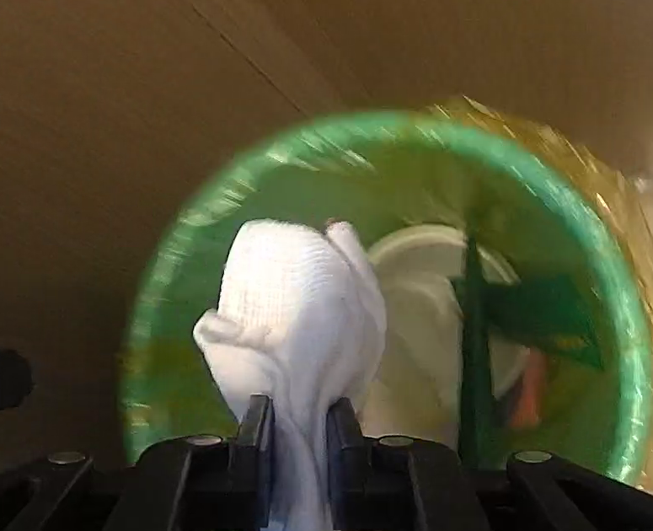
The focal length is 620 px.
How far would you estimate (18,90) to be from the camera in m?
0.344

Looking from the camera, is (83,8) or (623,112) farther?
(623,112)

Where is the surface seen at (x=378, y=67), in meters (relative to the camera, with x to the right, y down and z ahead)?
(0.055, -0.202, 0.621)

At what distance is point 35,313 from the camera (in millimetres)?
391

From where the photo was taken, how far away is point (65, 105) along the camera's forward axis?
1.250 ft

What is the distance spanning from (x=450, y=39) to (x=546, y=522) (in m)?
0.533

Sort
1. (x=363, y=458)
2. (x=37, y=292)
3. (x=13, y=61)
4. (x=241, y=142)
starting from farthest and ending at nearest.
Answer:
(x=241, y=142)
(x=37, y=292)
(x=13, y=61)
(x=363, y=458)

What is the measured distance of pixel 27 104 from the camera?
352 mm

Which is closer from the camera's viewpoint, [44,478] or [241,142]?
[44,478]

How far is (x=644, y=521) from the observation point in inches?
2.73

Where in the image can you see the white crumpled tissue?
[296,286]

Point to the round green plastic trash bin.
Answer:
(372, 127)

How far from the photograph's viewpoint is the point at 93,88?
39.8 centimetres

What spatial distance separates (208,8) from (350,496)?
46.9 centimetres

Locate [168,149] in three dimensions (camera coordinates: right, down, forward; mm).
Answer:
(-123, -91, 479)

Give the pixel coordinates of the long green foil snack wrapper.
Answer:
(539, 322)

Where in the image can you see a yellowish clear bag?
(624, 201)

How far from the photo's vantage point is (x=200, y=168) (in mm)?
519

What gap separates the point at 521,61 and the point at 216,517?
0.551 meters

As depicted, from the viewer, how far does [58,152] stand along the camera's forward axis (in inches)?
15.11

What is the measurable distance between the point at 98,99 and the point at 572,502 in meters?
0.406
